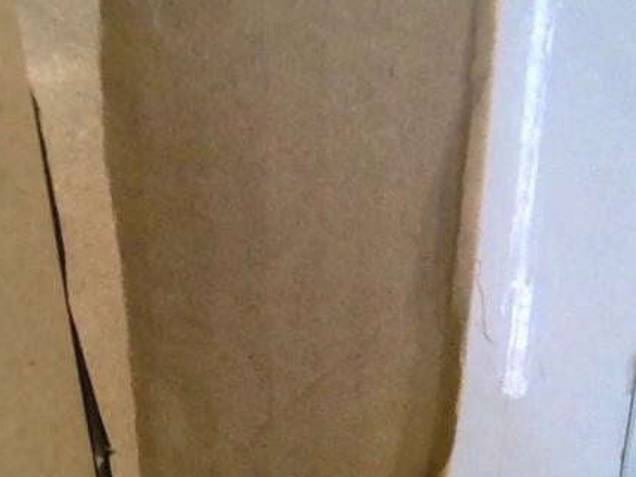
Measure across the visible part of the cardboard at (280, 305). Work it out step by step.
True size ~ 4.0 cm
Edges: (127, 305), (458, 305)
Size in pixels = 458 - 127 = 331 px
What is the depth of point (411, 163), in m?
0.066
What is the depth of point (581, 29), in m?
0.215
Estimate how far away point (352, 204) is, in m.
0.067
